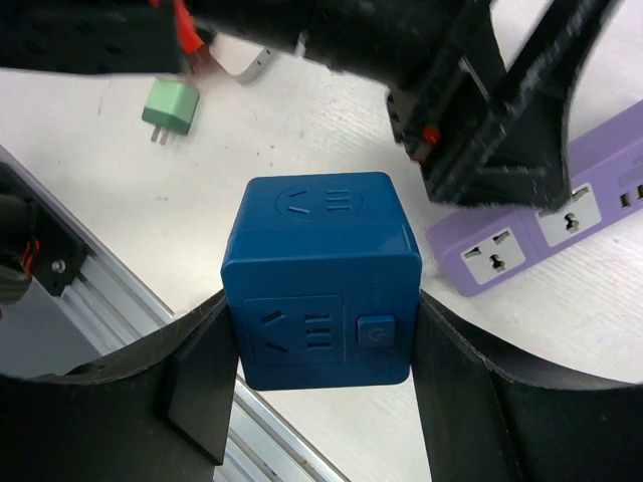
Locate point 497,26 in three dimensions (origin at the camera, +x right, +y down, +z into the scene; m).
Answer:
(0.126, -0.165, 0.293)

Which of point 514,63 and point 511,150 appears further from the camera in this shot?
point 511,150

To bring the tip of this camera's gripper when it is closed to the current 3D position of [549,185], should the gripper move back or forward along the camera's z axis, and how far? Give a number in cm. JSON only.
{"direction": "forward", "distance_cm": 4.9}

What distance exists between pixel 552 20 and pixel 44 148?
539 millimetres

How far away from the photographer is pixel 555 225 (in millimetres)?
243

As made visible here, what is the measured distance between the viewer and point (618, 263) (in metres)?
0.258

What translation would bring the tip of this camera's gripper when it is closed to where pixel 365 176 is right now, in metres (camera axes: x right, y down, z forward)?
(0.015, -0.045, 0.004)

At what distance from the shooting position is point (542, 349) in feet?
0.889

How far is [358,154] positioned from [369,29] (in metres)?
0.166

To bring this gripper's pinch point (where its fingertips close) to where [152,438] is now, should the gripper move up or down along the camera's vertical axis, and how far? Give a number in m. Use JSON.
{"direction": "down", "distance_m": 0.017}

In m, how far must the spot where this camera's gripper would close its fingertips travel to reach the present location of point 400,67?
0.107

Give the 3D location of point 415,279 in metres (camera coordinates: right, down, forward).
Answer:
(0.025, 0.010, 0.116)

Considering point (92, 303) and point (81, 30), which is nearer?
point (81, 30)

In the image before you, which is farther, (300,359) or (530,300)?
(530,300)

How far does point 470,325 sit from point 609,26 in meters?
0.283

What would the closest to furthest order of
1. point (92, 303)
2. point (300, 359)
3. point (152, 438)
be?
point (152, 438) < point (300, 359) < point (92, 303)

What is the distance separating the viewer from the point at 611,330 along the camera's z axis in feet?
0.843

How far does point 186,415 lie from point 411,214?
0.249 m

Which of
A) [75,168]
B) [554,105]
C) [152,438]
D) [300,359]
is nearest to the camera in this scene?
[152,438]

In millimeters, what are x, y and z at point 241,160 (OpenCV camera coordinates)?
(-82, -81, 368)

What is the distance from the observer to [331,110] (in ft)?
1.108

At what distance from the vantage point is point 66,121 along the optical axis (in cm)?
45.9

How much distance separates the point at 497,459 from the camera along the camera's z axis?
0.070 metres

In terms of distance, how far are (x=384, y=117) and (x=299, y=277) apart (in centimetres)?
24.2

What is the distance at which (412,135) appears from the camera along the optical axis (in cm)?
18.8

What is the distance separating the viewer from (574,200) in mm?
234

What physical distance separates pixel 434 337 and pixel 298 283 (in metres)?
0.041
